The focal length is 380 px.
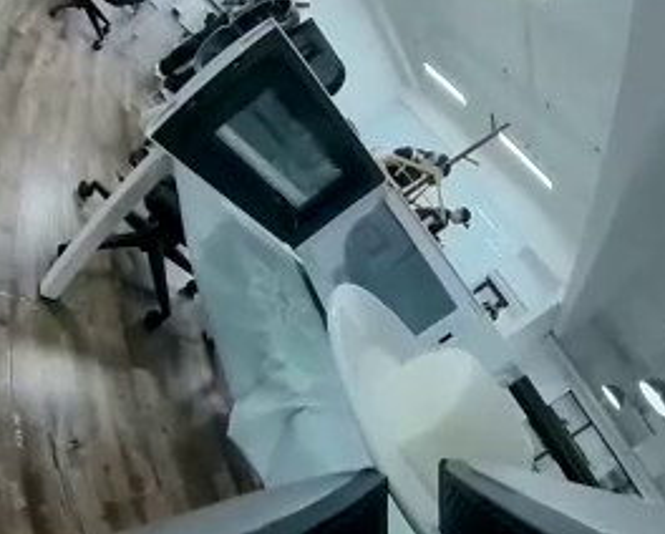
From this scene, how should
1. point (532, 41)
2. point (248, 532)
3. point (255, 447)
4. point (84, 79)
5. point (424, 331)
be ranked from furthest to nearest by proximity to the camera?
point (532, 41) > point (84, 79) > point (424, 331) > point (255, 447) > point (248, 532)

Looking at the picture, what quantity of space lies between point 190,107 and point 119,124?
2.01 meters

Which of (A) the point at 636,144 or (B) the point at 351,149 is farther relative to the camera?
(A) the point at 636,144

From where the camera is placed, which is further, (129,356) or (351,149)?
(129,356)

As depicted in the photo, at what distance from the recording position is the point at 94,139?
1.79 m

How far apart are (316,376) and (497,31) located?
458.3 cm

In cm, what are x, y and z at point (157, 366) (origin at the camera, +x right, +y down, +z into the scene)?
(-62.4, 34.2, 130.3)

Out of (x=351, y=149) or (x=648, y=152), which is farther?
(x=648, y=152)

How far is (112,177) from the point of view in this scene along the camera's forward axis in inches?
69.16

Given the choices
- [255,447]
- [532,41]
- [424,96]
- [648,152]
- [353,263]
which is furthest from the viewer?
[424,96]

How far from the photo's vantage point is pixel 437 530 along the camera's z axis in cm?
9.8

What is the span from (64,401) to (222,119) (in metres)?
0.88

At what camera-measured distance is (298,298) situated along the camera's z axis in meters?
0.69

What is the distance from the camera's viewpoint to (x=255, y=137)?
0.59 m

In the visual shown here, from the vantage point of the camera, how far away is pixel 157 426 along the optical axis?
113.2 cm

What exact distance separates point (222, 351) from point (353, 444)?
23.4 centimetres

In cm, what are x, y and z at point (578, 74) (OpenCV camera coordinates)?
(234.3, -196.4, 305.6)

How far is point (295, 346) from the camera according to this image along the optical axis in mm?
556

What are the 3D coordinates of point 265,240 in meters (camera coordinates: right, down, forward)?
(-0.127, -0.050, 0.731)

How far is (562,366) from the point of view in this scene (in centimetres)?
473.8

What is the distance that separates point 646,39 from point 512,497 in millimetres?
1740

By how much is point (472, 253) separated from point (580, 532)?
5.40 meters

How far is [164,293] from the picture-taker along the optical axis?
141.6 cm
